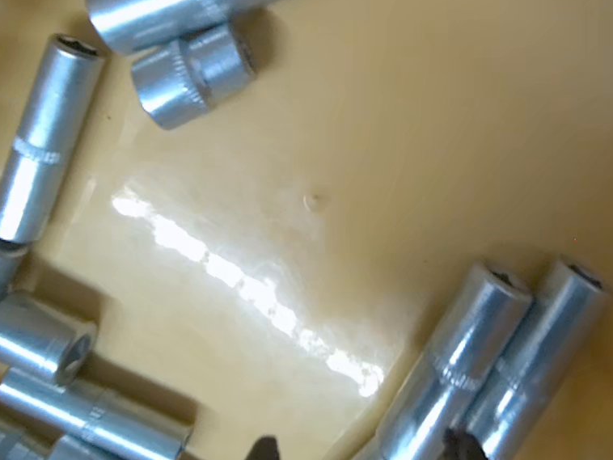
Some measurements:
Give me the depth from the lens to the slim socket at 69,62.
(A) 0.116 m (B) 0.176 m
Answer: A
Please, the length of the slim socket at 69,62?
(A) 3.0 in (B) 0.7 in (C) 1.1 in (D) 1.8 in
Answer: D
